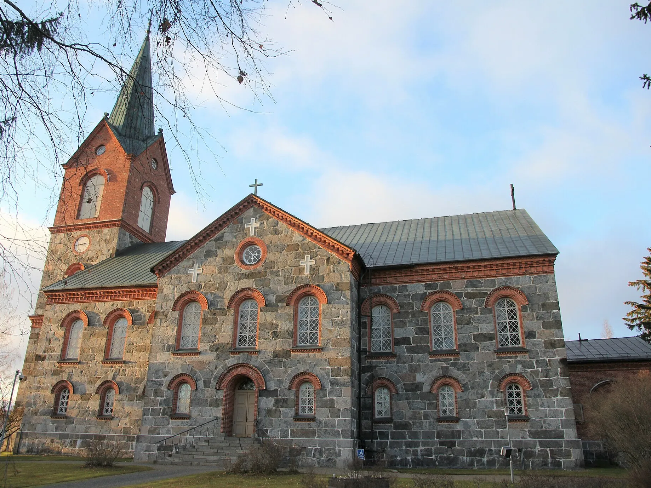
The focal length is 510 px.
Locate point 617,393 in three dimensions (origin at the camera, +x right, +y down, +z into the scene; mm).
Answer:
(9431, 4818, 16421)

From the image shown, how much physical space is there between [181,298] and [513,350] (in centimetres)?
1326

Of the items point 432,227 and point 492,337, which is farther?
point 432,227

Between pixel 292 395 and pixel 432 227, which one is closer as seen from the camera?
pixel 292 395

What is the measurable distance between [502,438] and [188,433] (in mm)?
11453

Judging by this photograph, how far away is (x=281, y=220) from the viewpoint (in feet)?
69.1

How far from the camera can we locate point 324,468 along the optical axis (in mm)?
17157

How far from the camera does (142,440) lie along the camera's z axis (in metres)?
19.6

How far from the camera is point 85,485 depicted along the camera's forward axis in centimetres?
1370

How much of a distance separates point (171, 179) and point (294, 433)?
21.0 metres

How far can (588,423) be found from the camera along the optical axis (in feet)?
65.8

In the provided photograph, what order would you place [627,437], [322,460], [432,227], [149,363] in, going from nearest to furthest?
[627,437], [322,460], [149,363], [432,227]

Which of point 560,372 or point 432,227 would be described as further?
point 432,227

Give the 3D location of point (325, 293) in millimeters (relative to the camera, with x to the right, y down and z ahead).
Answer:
(-11, 1883, 19595)

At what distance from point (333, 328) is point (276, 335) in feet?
7.61

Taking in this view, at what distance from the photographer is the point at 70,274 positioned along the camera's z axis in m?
28.6

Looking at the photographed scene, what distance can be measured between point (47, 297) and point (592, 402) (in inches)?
983

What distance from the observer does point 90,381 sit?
23124 millimetres

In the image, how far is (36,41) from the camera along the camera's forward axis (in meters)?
5.22

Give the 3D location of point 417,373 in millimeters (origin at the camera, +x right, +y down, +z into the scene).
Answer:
(3588, 5042, 19839)

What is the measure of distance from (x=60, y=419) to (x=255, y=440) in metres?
10.4

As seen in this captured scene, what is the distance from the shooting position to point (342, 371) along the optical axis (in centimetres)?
1840

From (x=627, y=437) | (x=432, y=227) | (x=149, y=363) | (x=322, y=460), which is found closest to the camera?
(x=627, y=437)
